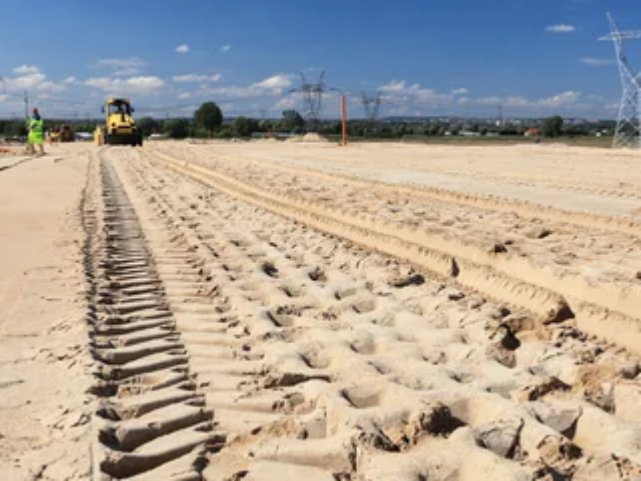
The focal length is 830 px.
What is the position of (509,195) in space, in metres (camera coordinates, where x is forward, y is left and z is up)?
(10.54, -2.43, 0.58)

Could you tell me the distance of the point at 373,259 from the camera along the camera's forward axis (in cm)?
635

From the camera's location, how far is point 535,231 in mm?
6950

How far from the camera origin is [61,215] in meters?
10.9

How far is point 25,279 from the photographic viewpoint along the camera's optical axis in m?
6.31

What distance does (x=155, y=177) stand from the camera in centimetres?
1855

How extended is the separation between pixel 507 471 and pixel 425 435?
1.42ft

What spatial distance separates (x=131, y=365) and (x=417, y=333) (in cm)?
137

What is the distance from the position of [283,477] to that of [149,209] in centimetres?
936

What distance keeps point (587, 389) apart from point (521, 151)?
23.0 m

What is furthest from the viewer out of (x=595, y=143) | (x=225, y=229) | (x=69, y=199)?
(x=595, y=143)

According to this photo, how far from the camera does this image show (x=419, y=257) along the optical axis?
248 inches

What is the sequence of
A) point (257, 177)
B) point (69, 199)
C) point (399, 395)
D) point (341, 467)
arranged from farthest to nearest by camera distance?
point (257, 177) → point (69, 199) → point (399, 395) → point (341, 467)

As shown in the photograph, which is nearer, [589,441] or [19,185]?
[589,441]

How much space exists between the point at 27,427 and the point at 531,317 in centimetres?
249

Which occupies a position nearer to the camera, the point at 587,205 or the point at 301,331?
the point at 301,331

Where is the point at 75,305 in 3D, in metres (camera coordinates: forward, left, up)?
(5.21, 1.46, -0.40)

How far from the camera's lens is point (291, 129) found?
7486 cm

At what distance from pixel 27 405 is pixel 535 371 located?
2.06 m

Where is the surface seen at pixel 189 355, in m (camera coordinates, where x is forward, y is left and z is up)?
(4.07, 0.62, -0.55)

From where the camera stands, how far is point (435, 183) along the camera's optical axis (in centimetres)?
1293

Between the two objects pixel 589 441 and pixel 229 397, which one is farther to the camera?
pixel 229 397

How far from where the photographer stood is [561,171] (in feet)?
49.2
